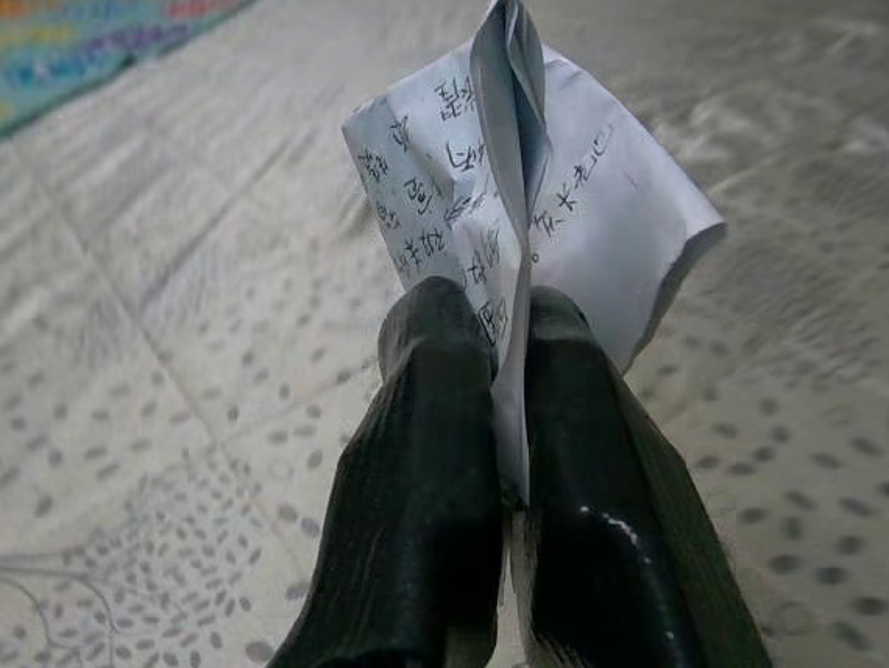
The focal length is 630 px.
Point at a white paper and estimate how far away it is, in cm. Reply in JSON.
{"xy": [595, 214], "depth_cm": 10.3}
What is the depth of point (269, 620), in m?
0.191
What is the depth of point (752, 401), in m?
0.247
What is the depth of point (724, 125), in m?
0.469
